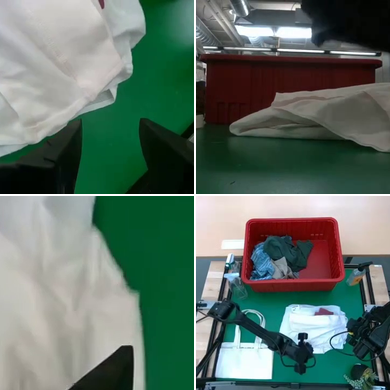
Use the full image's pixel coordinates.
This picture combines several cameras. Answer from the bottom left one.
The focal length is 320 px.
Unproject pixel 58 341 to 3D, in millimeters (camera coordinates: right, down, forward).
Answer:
(-20, 25, 165)

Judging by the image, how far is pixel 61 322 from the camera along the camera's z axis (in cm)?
17.2

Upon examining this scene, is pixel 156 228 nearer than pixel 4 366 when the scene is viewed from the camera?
No

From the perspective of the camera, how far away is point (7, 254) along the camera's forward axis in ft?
0.601

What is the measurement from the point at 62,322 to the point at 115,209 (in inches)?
4.84

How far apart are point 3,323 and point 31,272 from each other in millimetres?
34

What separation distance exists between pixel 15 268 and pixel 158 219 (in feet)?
0.396

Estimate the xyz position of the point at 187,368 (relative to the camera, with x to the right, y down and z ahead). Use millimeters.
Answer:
(54, 45, 183)

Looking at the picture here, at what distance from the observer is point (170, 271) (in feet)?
0.718

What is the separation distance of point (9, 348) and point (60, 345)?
0.082 feet

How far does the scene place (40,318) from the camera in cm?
16.8

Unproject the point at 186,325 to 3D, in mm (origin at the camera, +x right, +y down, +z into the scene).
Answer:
(58, 21, 197)

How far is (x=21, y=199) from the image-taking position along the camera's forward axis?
207 mm

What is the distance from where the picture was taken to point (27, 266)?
183mm

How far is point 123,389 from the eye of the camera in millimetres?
79

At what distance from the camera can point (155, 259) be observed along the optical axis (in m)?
0.226

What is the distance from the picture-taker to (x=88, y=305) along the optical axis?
18.7 centimetres
